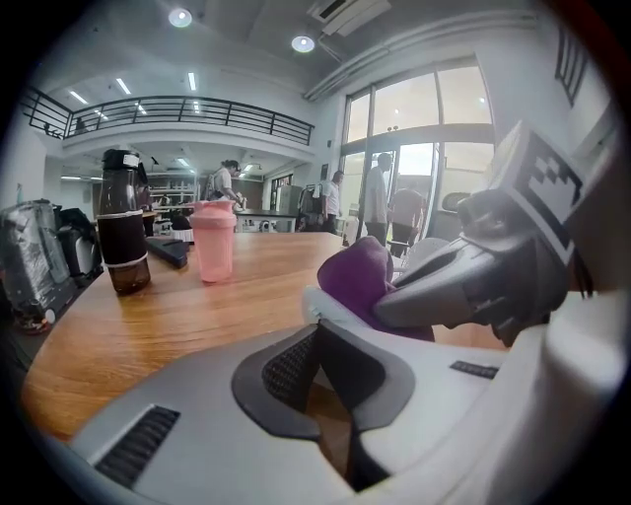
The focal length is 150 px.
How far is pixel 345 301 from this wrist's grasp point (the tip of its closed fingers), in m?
0.03

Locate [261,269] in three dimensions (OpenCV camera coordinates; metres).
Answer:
(-0.141, 0.052, 0.362)

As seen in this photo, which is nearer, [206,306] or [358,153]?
[206,306]

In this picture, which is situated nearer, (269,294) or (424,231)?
(269,294)

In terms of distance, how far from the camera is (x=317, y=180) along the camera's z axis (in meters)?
4.08

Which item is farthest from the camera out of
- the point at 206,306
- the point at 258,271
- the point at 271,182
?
the point at 271,182

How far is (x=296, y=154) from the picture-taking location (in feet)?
12.81

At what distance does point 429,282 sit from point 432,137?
3.37 metres

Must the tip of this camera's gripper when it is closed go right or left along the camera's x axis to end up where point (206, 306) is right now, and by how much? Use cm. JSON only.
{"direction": "left", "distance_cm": 19.0}

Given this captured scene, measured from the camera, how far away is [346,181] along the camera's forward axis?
3.72 meters

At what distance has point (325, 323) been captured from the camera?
0.337 ft

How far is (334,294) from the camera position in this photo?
0.13 meters

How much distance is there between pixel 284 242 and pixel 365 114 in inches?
169.46

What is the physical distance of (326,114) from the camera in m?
3.49

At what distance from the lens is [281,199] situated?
485.4 cm

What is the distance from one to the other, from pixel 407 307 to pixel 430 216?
291.8 cm

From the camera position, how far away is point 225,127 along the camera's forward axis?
2.60 meters

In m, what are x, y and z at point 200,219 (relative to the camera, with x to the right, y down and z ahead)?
(-0.207, -0.053, 0.222)

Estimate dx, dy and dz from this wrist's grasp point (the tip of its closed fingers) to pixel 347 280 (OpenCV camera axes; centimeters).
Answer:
(1.9, -2.5, 1.9)

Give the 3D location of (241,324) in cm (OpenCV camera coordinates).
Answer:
(-10.9, 10.8, 18.5)

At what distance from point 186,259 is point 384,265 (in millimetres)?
447

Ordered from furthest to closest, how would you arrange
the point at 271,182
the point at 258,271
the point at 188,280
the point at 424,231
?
the point at 271,182 → the point at 424,231 → the point at 258,271 → the point at 188,280

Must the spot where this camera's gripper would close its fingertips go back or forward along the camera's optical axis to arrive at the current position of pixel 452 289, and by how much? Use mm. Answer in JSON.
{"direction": "back", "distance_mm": 40}

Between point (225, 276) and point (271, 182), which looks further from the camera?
point (271, 182)

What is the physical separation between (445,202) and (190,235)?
1.83 metres

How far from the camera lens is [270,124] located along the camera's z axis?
3.30 m

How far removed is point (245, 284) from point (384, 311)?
0.886ft
